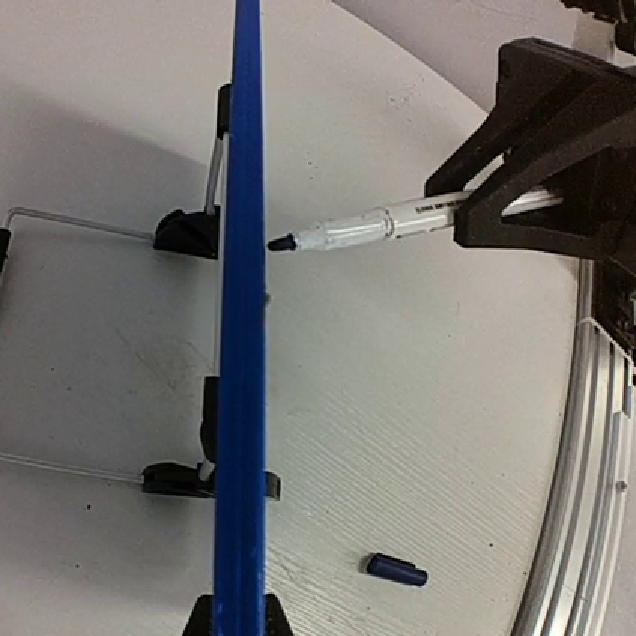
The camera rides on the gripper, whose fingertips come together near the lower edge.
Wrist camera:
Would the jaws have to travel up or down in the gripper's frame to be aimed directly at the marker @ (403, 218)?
Up
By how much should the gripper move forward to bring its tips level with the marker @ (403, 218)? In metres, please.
Approx. 0.072 metres
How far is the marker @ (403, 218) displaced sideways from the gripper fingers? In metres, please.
0.043 metres to the right
